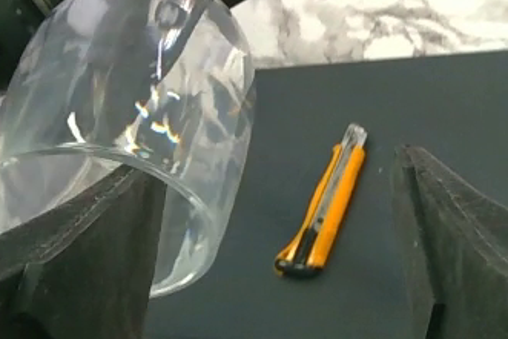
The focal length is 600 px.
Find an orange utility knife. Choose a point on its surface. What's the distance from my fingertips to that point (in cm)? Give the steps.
Where the fingertips would meet: pixel (283, 164), depth ≈ 14.9 cm
Orange utility knife: pixel (304, 258), depth ≈ 49.1 cm
Forward = object depth - fingertip depth = 49.1 - 14.9 = 34.2 cm
Right of the fingertips ≈ 0.4 cm
Down from the fingertips ≈ 12.2 cm
Total distance = √(forward² + right² + down²) = √(34.2² + 0.4² + 12.2²) = 36.3 cm
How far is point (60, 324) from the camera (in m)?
0.09
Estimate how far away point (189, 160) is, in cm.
15.0
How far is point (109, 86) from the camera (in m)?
0.15
